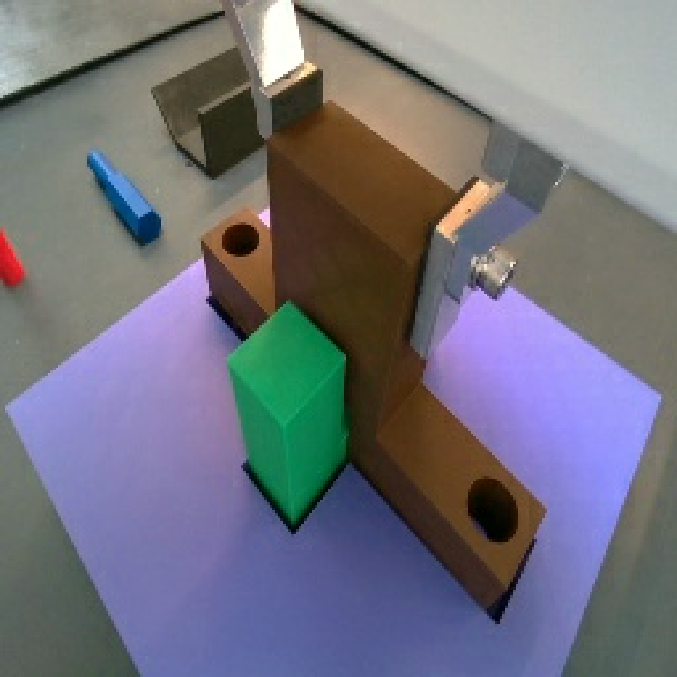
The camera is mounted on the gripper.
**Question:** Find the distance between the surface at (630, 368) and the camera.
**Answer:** 285 mm

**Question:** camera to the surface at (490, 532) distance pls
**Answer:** 182 mm

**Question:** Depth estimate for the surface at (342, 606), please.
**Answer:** 156 mm

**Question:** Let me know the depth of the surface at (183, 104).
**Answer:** 402 mm

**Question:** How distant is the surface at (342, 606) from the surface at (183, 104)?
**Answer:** 380 mm

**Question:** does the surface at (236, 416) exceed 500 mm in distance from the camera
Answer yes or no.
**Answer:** no

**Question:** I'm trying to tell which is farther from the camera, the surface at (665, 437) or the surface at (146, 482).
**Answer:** the surface at (665, 437)

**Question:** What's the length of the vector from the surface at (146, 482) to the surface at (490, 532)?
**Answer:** 151 mm

